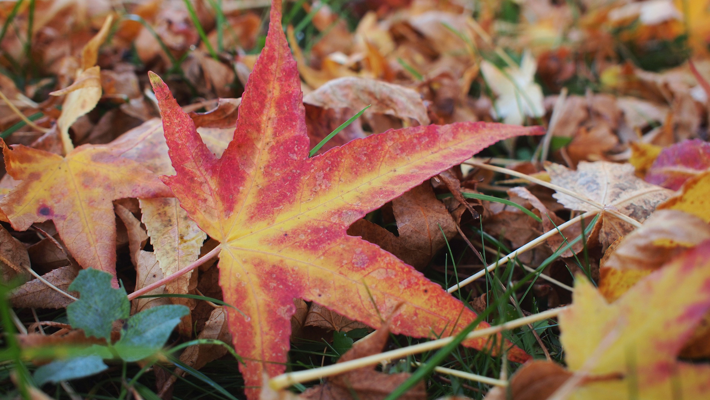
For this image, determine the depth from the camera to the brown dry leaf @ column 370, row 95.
7.7in from the camera.
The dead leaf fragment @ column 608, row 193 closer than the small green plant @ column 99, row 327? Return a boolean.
false
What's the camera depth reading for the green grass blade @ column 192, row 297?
It's about 5.7in away.
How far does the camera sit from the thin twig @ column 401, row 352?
Its depth is about 4.8in.
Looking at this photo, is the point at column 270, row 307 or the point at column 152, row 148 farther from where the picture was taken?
The point at column 152, row 148 lies farther out.
